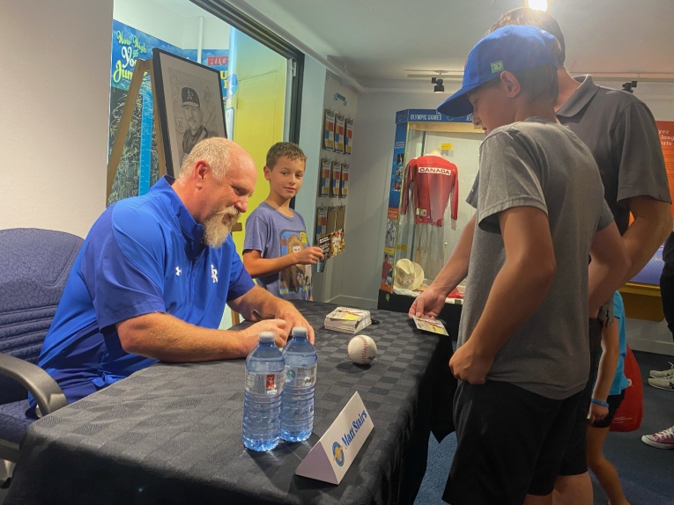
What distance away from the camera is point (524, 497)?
1.20 meters

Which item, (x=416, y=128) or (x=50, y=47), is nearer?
(x=50, y=47)

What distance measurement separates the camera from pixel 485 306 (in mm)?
1179

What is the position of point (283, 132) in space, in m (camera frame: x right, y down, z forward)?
(-0.51, -1.14, 5.07)

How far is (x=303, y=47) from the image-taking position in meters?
4.29

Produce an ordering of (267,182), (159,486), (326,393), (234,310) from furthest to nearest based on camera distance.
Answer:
(267,182) > (234,310) > (326,393) > (159,486)

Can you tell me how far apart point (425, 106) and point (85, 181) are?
4.15 metres

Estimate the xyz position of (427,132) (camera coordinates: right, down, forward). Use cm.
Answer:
(92, -122, 543)

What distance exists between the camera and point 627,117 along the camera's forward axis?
4.92 feet

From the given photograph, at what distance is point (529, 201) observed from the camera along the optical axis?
1072mm

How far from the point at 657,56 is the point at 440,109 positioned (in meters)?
3.69

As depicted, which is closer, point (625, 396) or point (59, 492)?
point (59, 492)

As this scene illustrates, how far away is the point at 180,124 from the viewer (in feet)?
9.34

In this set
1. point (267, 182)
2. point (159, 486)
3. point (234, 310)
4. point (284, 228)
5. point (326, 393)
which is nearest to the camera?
point (159, 486)

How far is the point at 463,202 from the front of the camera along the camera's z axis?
18.0 ft

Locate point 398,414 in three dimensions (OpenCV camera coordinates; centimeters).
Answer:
(14, 37, 120)

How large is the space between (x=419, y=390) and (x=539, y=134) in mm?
737

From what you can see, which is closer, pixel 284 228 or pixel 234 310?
pixel 234 310

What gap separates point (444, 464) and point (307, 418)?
1.90 m

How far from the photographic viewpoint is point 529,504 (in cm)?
133

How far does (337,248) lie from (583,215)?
1.58 m

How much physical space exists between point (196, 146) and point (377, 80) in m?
4.37

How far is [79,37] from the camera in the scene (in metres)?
2.30
